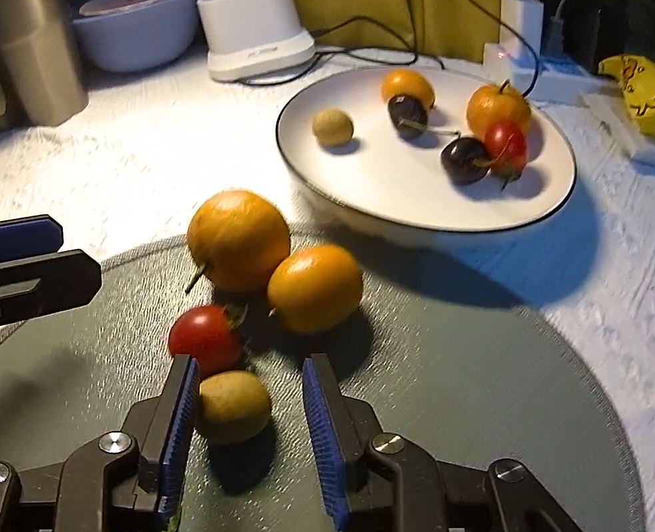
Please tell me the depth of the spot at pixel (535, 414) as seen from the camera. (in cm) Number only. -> 13.9
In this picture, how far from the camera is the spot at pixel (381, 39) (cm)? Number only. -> 38.4
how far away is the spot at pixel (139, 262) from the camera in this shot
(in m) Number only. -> 0.193
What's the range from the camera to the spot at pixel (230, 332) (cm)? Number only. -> 14.1
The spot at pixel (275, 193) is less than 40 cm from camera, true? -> Yep.
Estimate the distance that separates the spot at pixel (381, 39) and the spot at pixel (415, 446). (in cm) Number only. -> 41.0
